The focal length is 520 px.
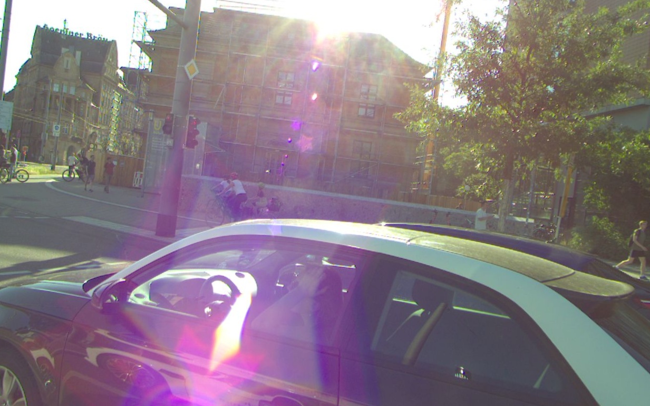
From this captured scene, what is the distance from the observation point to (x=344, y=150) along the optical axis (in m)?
38.3

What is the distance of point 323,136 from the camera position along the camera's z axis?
38308 millimetres

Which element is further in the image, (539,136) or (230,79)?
(230,79)

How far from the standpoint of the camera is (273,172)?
3750cm

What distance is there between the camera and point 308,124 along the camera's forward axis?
36.7 meters

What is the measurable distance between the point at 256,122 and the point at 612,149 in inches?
1175

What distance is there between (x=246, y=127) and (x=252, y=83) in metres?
3.05

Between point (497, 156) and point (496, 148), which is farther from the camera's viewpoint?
point (496, 148)

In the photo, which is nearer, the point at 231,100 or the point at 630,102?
the point at 630,102

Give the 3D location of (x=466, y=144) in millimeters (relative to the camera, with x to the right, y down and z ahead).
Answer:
(2780, -1130, 10664)

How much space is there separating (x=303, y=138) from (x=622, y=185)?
19495mm

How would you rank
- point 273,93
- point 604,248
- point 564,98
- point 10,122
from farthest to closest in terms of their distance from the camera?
point 273,93 → point 604,248 → point 10,122 → point 564,98

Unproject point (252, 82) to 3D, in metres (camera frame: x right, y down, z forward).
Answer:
(-5.23, -8.35, 36.88)

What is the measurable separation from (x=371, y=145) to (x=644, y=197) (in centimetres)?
1747

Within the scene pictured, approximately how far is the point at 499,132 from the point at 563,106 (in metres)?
1.07

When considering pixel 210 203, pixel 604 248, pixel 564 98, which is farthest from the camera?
pixel 604 248

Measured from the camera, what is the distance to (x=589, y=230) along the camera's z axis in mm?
26479

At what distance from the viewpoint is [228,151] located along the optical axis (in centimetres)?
3762

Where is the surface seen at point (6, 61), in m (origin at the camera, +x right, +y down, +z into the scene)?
(-14.70, -6.27, 22.52)

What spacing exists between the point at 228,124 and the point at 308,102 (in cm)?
599

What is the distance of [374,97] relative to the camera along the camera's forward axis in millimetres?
38339

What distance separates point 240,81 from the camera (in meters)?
37.6

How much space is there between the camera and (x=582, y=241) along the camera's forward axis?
25.9 meters
